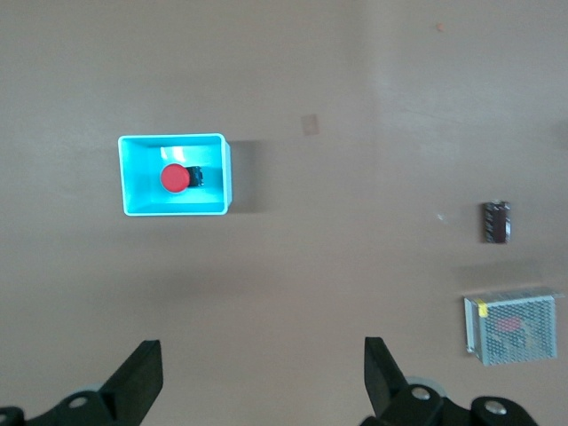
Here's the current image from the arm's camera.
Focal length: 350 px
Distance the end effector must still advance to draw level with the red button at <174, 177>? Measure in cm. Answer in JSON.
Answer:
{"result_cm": 30}
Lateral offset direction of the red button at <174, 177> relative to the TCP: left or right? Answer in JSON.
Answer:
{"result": "left"}
